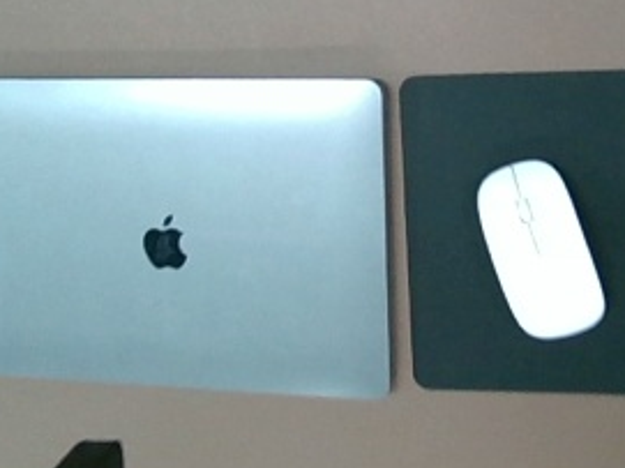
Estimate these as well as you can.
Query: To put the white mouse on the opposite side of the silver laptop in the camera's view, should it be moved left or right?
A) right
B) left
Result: B
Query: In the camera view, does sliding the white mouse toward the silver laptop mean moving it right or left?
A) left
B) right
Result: A
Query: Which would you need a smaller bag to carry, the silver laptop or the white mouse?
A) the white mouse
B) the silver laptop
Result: A
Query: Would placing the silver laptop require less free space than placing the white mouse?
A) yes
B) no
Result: B
